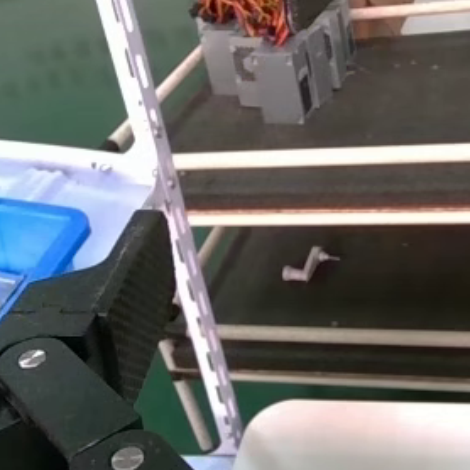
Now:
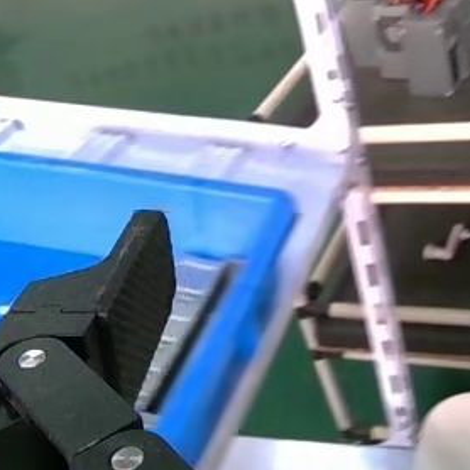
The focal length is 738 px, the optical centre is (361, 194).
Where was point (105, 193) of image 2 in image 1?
out of view
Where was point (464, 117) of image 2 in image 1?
[311, 144]
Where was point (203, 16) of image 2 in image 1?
[84, 38]
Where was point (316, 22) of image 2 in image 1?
[126, 57]
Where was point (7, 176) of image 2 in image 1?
out of view
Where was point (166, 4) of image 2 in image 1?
[45, 24]
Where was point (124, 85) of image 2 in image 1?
out of view
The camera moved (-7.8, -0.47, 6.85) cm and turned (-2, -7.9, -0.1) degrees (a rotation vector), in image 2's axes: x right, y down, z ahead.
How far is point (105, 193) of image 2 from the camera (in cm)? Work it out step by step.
In image 1: out of view, so can't triangulate
Estimated depth ≈ 50.9 cm
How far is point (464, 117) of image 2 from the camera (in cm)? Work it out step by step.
In image 1: (311, 144)
Lens distortion: small
Without the rotation = (311, 144) rotated by (2, 7.9, 0.1) degrees = (413, 118)
Disparity in x = 413 − 464 = -51 px
Pixels from centre = 413 − 361 = 52 px
Depth = (focal length × move right − pixels from centre × move ahead) ÷ disparity = (738 × (-7.8) − 52 × 6.85) ÷ (-51) = (-5756.4 − 356.2) ÷ (-51) = -6112.6 ÷ (-51) = 119.9 cm
